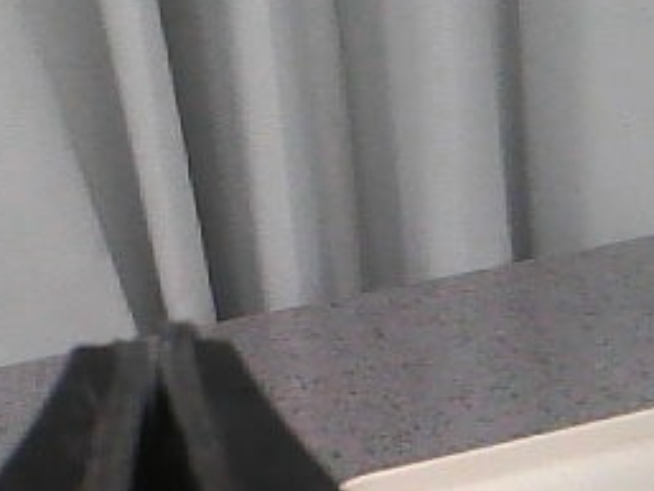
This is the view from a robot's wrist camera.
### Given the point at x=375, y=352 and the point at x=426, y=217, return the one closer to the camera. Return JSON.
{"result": "point at x=375, y=352"}

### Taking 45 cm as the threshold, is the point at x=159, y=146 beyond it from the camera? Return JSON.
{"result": true}

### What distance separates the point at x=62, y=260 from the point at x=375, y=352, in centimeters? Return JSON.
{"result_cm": 16.5}

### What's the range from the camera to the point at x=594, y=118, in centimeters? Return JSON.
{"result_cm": 72.9}

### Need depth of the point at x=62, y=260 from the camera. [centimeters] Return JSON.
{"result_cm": 63.7}

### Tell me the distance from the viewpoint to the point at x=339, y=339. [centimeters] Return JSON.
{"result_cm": 63.4}

